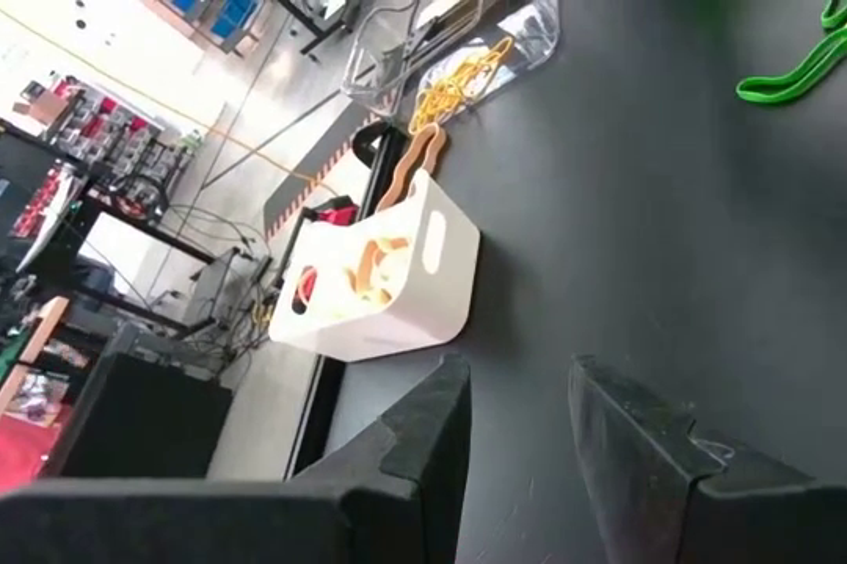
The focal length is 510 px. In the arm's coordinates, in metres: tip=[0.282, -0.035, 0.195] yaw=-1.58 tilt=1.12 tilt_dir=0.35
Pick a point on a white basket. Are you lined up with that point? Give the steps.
White basket: at (419, 321)
Spot straight below the gripper: (755, 535)
Offset right in the picture ≈ -0.190 m
Offset up in the picture ≈ 0.175 m
Picture right, in the arm's axes = (cos(yaw), sin(yaw)) = (cos(-1.58), sin(-1.58)) = (-0.009, -1.000)
Picture up, in the arm's axes = (-sin(yaw), cos(yaw)) = (1.000, -0.009)
Move = offset right × picture right + offset up × picture up = -0.190 × (-0.009, -1.000) + 0.175 × (1.000, -0.009) = (0.177, 0.188) m
Target = tip + move = (0.282, -0.035) + (0.177, 0.188) = (0.459, 0.153) m
Length of the move = √(0.177² + 0.188²) = 0.258 m
Lined up (within 0.02 m)? 0.258 ≥ 0.02, so no
